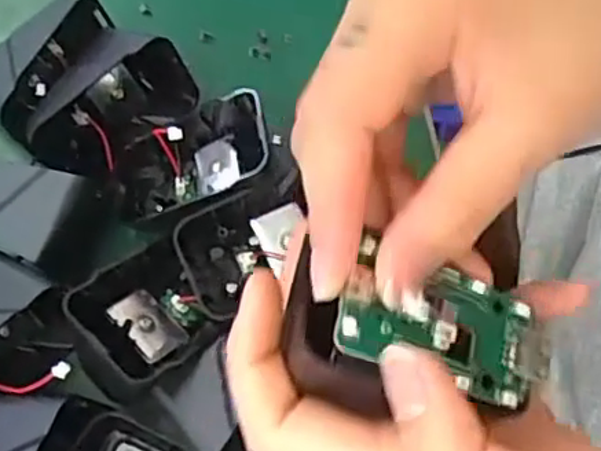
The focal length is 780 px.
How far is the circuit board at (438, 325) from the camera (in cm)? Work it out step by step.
Opposite edges: (339, 300), (544, 374)
Actual span ≈ 5.7 cm
Span in pixels = √((544 - 339)² + (374 - 300)²) = 218 px
Depth = focal length × actual span / span in pixels = 780 × 5.7 / 218 = 20.4 cm
